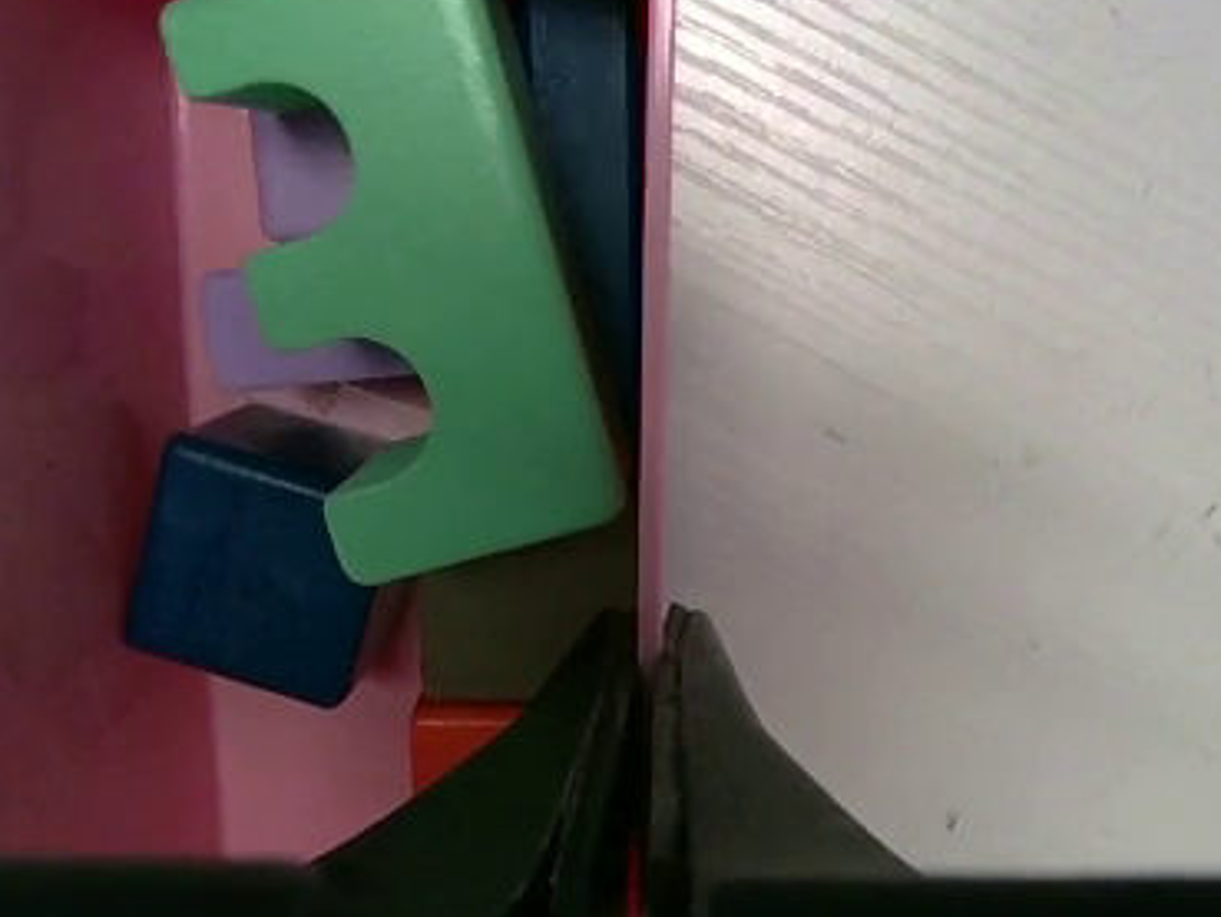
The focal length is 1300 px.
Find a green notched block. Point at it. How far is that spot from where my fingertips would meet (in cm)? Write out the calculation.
Where the fingertips would meet: at (654, 644), depth ≈ 14.9 cm
Green notched block: at (438, 263), depth ≈ 12.4 cm
Forward = object depth - fingertip depth = 12.4 - 14.9 = -2.5 cm
Right of the fingertips ≈ -2.0 cm
Down from the fingertips ≈ -3.9 cm
Total distance = sqrt(forward^2 + right^2 + down^2) = sqrt((-2.5)^2 + (-2.0)^2 + (-3.9)^2) = 5.0 cm
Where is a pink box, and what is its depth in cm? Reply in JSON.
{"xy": [51, 200], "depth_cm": 14.0}
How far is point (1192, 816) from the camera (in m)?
0.219
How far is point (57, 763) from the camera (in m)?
0.148
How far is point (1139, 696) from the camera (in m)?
0.213
